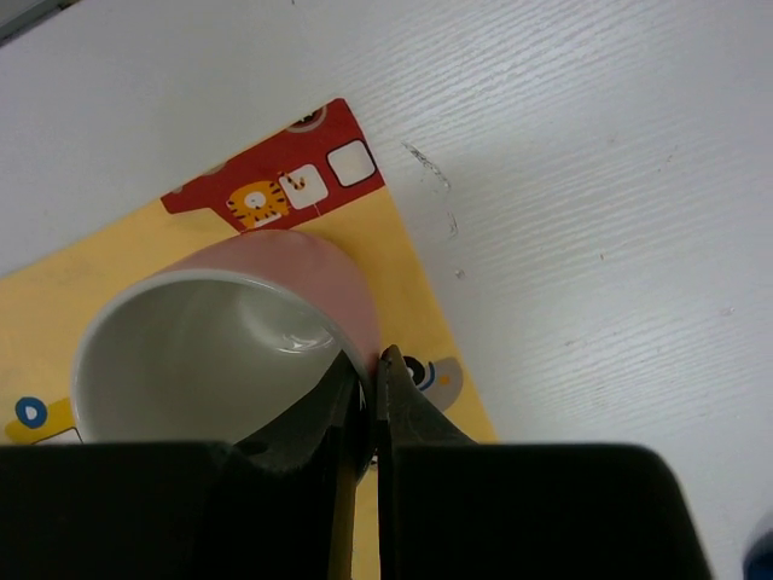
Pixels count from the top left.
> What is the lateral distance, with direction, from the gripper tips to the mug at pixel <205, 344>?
left 6.5 centimetres
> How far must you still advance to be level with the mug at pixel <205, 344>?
approximately 2.2 centimetres
